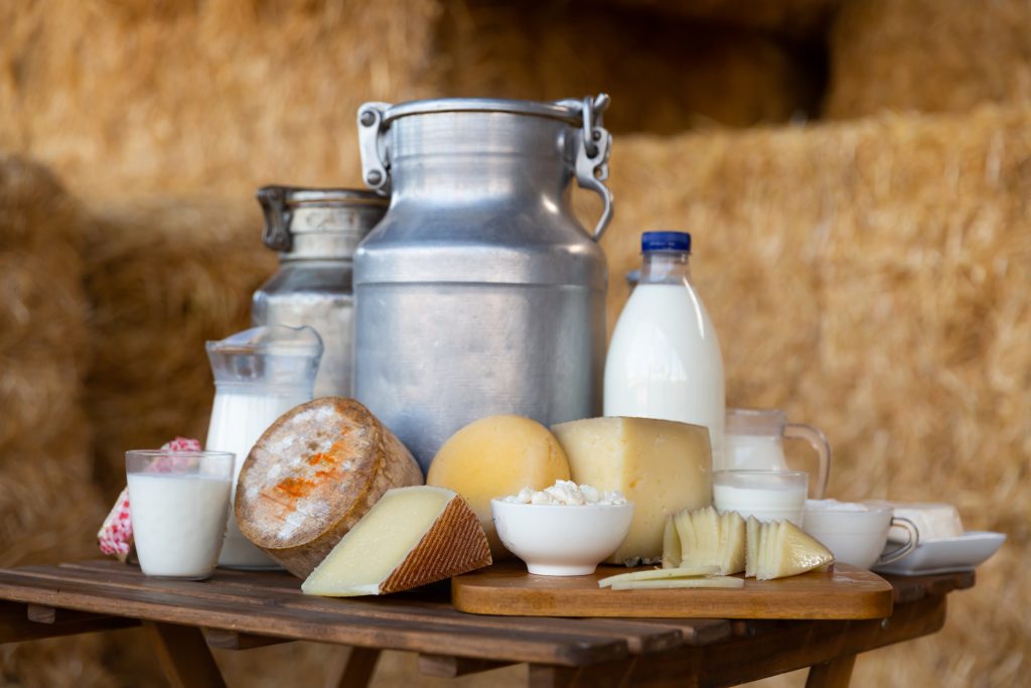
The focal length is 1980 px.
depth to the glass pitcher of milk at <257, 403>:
168.5 cm
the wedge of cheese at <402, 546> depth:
146.4 cm
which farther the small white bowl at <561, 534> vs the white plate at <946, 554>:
the white plate
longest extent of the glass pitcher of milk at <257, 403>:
20.8 cm
